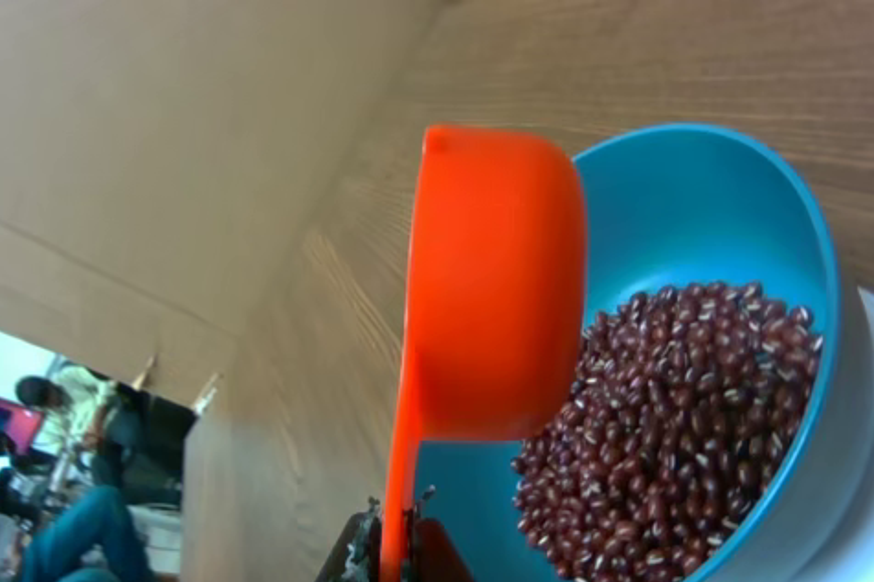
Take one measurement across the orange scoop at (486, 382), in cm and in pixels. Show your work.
Actual size ≈ 3.0 cm
Edge pixels: (400, 374), (568, 391)
Size in pixels = √((568 − 400)² + (391 − 374)²) = 169 px
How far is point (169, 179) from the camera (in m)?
0.87
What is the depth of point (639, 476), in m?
0.20
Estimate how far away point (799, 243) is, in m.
0.18
